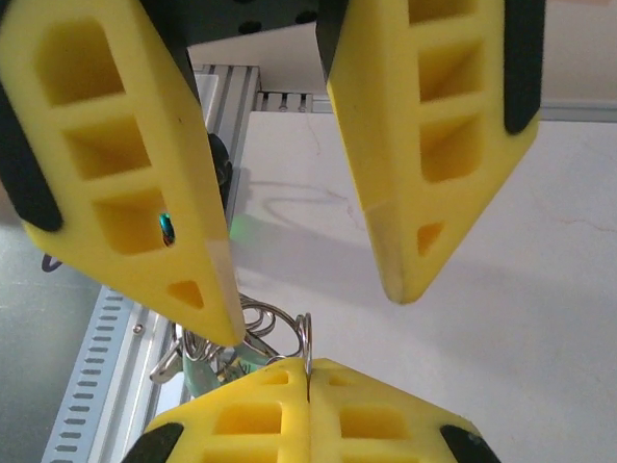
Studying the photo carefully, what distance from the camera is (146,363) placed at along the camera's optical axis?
39.1 cm

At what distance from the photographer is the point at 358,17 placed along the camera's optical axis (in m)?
0.070

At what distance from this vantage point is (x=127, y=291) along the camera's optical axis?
6.7 cm

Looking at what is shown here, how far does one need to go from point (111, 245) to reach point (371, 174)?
0.049m

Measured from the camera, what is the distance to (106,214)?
0.212 ft

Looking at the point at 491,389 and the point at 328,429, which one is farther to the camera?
the point at 491,389

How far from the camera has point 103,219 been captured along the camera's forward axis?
0.064 meters

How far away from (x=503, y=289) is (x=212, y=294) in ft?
1.437

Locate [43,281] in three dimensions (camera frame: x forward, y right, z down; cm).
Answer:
(43.8, -28.8, 5.4)

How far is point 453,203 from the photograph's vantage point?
70mm

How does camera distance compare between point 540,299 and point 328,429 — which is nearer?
point 328,429

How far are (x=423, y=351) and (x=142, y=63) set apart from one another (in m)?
0.398

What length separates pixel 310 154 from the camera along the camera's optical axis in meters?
0.550

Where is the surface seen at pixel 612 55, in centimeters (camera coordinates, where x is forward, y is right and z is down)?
(62.3, 46.4, -26.9)

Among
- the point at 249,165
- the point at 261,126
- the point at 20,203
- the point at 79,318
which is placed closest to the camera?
the point at 20,203

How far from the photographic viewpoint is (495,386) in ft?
1.259

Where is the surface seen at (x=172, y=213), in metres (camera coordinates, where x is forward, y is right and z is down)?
(0.064, -0.021, -0.003)

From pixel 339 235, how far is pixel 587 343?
275 millimetres

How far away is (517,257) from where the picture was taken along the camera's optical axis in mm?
464

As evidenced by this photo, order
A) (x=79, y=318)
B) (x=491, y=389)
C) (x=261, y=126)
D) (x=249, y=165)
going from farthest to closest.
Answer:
(x=261, y=126), (x=249, y=165), (x=79, y=318), (x=491, y=389)

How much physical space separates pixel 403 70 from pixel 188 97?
48 mm

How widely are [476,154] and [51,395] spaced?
0.437m
